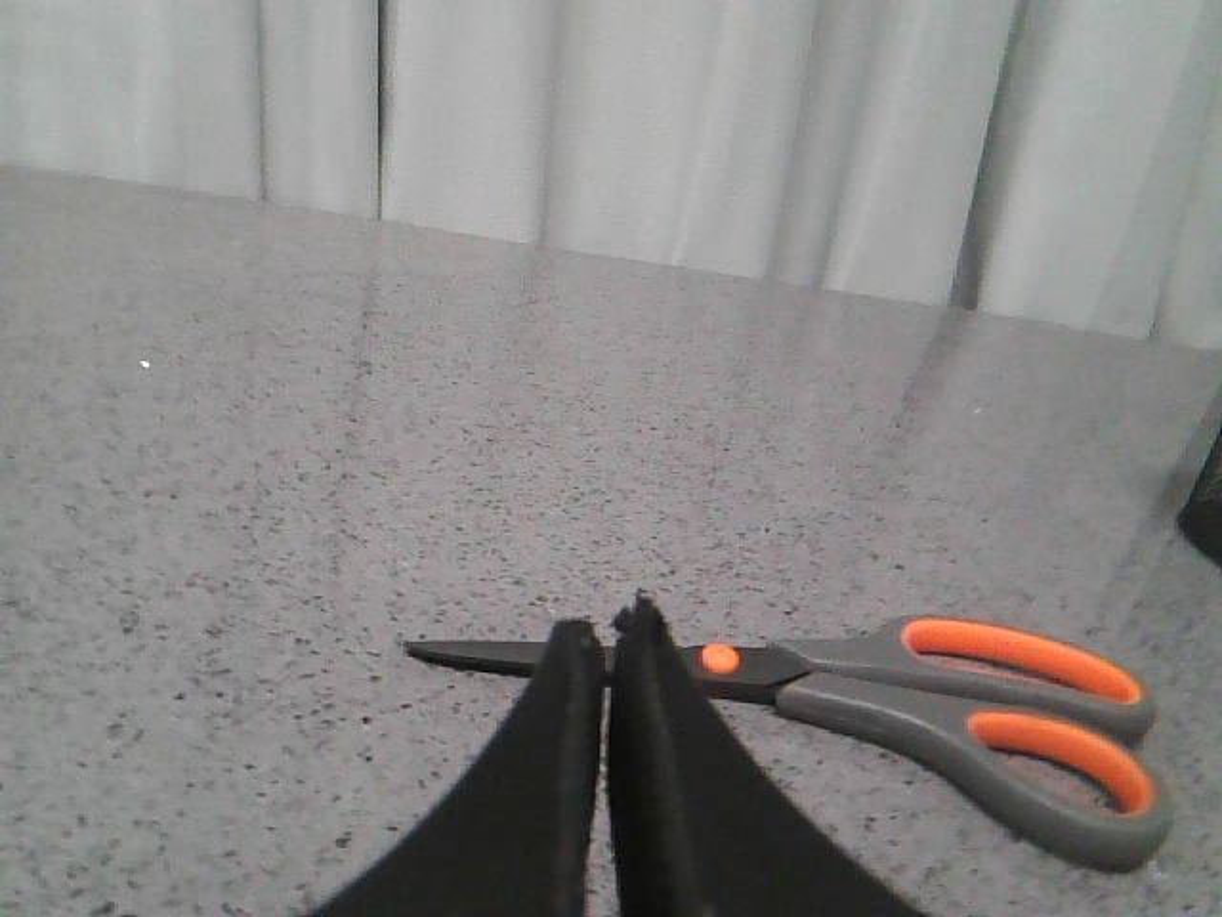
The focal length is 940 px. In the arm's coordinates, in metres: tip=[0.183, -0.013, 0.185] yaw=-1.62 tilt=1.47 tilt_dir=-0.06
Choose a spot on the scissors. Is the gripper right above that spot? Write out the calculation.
Scissors: at (1051, 698)
Spot straight below the gripper: below the image
Error right in the image ≈ 0.136 m
Error up in the image ≈ 0.107 m
Image right, in the arm's axes = (cos(yaw), sin(yaw)) = (cos(-1.62), sin(-1.62)) = (-0.049, -0.999)
Image up, in the arm's axes = (-sin(yaw), cos(yaw)) = (0.999, -0.049)
Move = error right × image right + error up × image up = 0.136 × (-0.049, -0.999) + 0.107 × (0.999, -0.049) = (0.100, -0.141) m
New position = tip + move = (0.183, -0.013) + (0.100, -0.141) = (0.283, -0.154) m
Distance to move = √(0.100² + (-0.141)²) = 0.173 m
Lined up (within 0.02 m)? 0.173 ≥ 0.02, so no
